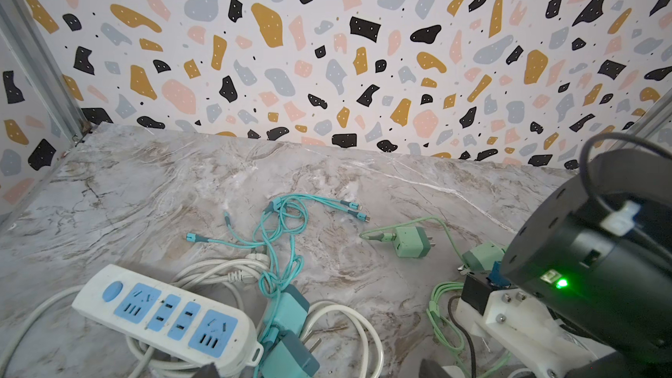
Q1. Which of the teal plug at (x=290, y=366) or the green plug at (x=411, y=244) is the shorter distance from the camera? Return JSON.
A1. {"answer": "teal plug"}

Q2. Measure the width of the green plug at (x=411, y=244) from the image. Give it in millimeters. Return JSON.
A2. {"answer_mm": 52}

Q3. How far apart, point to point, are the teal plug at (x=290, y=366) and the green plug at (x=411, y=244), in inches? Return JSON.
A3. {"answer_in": 9.3}

